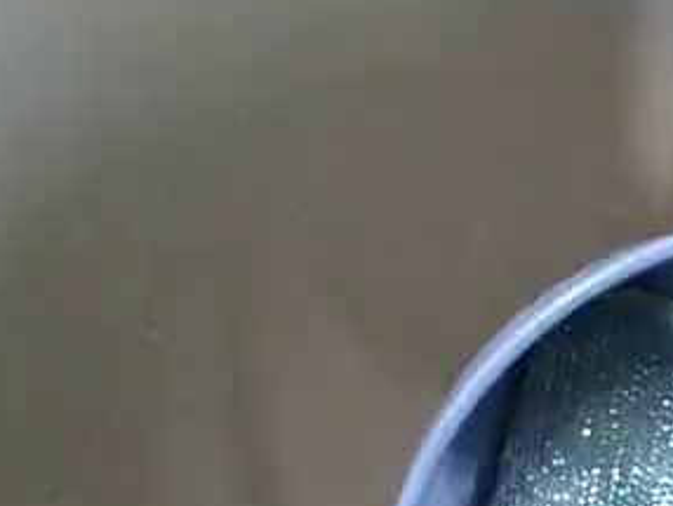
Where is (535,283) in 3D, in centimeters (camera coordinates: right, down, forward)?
(4.3, 0.7, 19.5)

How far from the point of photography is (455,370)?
0.197m

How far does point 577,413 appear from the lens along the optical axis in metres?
0.163

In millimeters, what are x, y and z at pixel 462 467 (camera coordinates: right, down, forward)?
(22, 37, 154)

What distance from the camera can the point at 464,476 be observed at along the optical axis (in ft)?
0.512

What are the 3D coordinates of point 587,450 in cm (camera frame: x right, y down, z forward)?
(4.6, 3.7, 16.3)

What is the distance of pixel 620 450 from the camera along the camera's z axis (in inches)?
6.41

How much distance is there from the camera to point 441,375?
0.197 meters

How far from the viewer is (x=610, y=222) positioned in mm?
194

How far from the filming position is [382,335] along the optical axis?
7.70 inches

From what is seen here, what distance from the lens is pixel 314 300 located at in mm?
194

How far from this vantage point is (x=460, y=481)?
0.507ft
